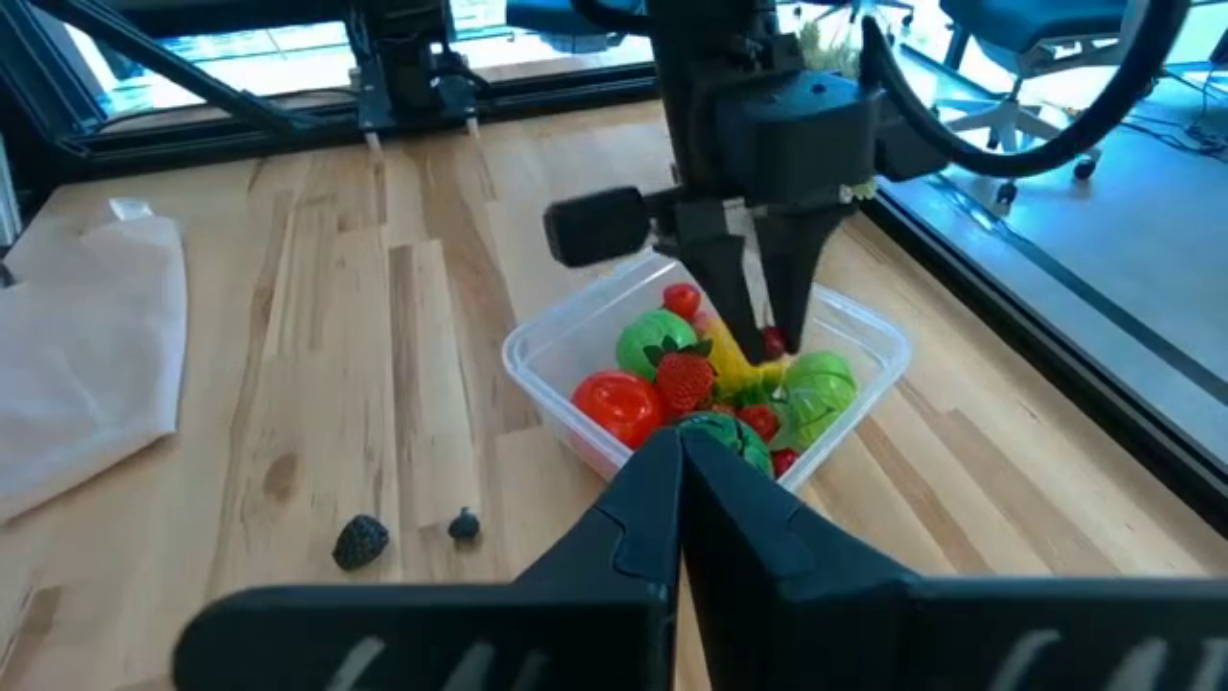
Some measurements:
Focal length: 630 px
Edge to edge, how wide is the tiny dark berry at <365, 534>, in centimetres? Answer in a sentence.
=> The tiny dark berry at <365, 534> has a width of 2.7 cm.
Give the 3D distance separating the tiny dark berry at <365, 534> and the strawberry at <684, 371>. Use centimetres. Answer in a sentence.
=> The straight-line distance between the tiny dark berry at <365, 534> and the strawberry at <684, 371> is 18.9 cm.
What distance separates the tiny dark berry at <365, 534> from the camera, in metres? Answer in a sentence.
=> Seen from the camera, the tiny dark berry at <365, 534> lies at a depth of 0.317 m.
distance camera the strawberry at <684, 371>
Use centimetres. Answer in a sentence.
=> Seen from the camera, the strawberry at <684, 371> lies at a depth of 35.5 cm.
